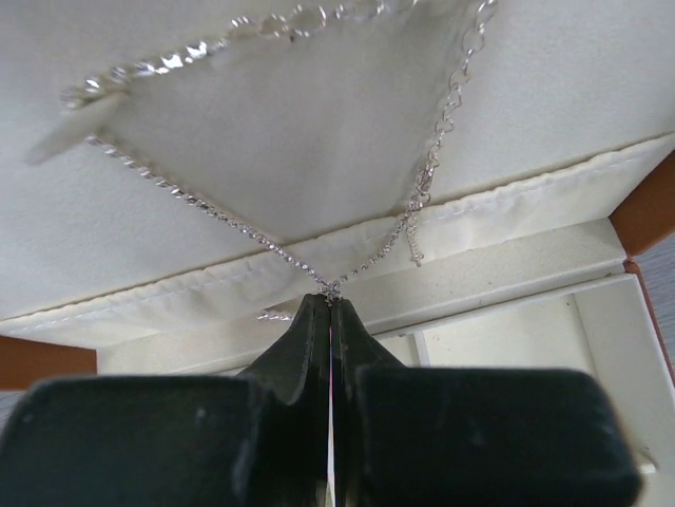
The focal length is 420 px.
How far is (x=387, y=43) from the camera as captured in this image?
6.3cm

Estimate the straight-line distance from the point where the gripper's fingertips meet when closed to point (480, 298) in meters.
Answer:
0.059

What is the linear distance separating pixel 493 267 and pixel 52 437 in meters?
0.153

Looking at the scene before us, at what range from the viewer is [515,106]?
8.4 cm

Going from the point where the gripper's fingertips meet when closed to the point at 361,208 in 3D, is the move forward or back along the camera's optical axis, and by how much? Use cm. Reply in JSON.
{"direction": "back", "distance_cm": 3.8}

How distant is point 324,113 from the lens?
0.246 ft

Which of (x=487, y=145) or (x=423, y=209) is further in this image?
(x=423, y=209)

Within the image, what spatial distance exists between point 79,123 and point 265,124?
2.9cm

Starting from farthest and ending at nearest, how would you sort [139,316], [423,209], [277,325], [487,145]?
[277,325]
[139,316]
[423,209]
[487,145]

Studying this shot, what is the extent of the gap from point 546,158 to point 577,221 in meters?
0.062

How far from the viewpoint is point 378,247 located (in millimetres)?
136

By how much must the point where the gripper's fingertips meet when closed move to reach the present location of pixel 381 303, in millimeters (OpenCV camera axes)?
(20, 1, 14)

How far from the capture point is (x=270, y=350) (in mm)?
94

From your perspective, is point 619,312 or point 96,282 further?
point 619,312

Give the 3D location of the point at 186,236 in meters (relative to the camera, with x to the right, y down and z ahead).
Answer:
(-0.039, -0.005, 0.105)

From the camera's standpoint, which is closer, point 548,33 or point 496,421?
point 496,421

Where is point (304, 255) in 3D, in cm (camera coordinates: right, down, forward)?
(-1.1, 0.0, 12.8)

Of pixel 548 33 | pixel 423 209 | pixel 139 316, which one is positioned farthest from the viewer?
pixel 139 316

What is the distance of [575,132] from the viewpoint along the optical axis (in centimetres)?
9.8

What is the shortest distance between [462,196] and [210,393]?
3.89 inches

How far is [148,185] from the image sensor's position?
8.3 centimetres

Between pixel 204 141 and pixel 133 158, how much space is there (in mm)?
13

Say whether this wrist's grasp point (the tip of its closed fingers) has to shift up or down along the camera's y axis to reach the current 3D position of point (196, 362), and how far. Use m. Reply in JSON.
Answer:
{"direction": "down", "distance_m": 0.026}

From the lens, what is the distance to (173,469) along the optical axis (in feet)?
0.097

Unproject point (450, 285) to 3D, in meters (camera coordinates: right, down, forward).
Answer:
(0.044, 0.012, 0.161)

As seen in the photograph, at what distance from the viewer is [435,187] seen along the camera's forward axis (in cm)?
10.9
